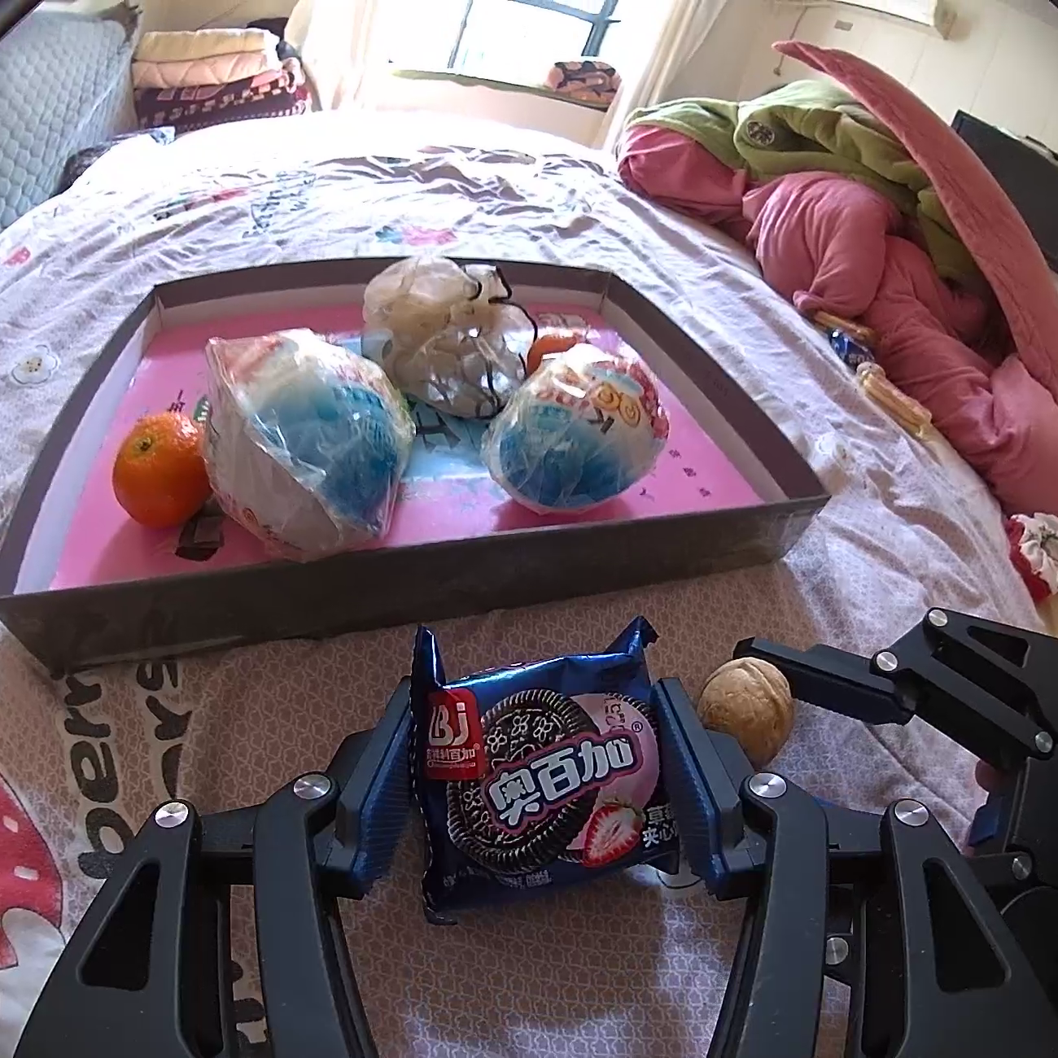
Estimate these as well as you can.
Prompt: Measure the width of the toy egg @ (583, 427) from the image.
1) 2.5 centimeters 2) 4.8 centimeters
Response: 2

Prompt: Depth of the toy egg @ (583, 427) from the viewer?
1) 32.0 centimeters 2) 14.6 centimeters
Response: 2

